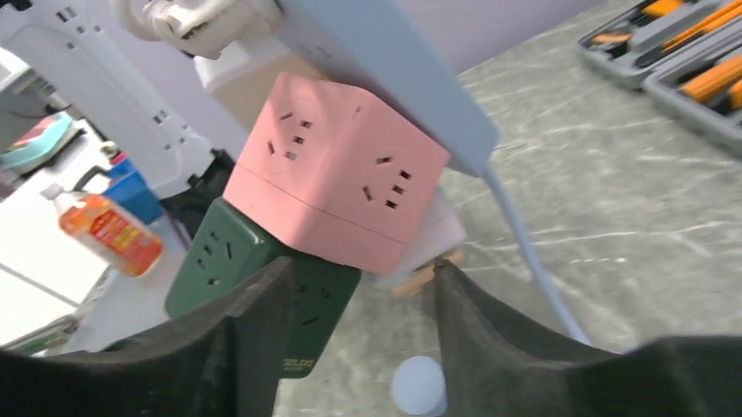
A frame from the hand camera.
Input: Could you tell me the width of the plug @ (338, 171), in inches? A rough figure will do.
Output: Approx. 3 in.
